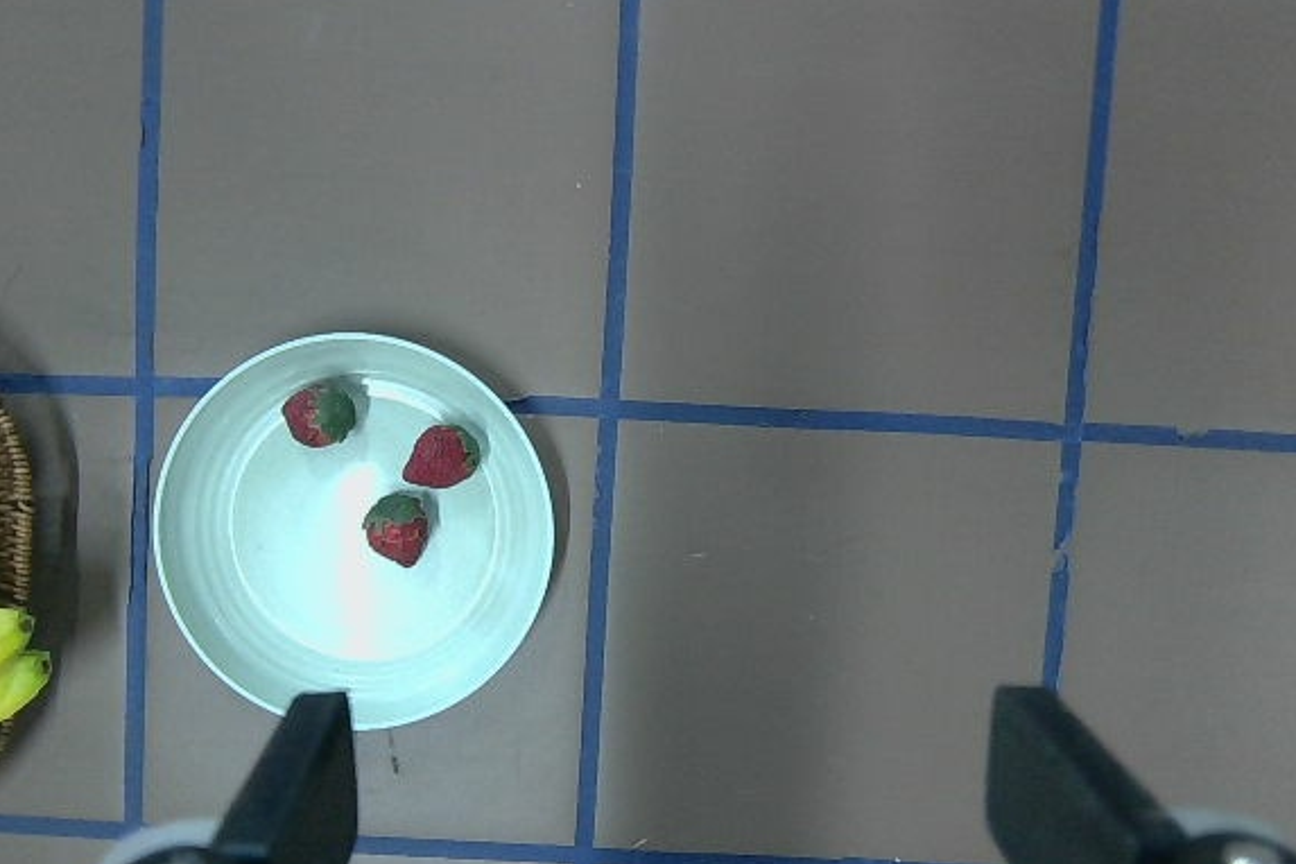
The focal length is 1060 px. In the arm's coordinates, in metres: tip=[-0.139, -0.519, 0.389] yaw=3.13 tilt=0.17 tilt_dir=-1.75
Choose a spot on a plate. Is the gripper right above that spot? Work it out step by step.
Plate: pixel (258, 595)
Where the gripper would land: (612, 497)
Gap right in the image: about -0.182 m
Gap up in the image: about -0.048 m
Image right, in the arm's axes = (cos(yaw), sin(yaw)) = (cos(3.13), sin(3.13)) = (-1.000, 0.012)
Image up, in the arm's axes = (-sin(yaw), cos(yaw)) = (-0.012, -1.000)
Move = gap right * image right + gap up * image up = -0.182 * (-1.000, 0.012) + (-0.048) * (-0.012, -1.000) = (0.183, 0.046) m
Goal = tip + move = (-0.139, -0.519) + (0.183, 0.046) = (0.044, -0.473) m
Distance to move = sqrt(0.183^2 + 0.046^2) = 0.189 m
Lined up (within 0.02 m)? 0.189 >= 0.02, so no
